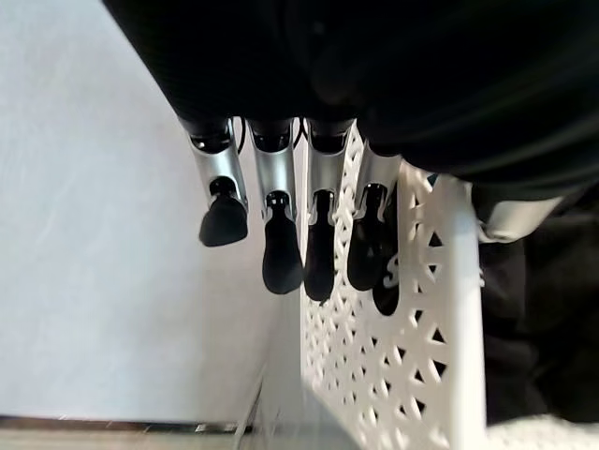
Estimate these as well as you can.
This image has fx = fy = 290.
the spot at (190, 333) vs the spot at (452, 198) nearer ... the spot at (452, 198)
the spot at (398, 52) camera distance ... 62 mm
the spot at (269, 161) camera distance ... 133 mm
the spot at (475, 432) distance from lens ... 103 mm
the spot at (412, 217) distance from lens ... 130 mm
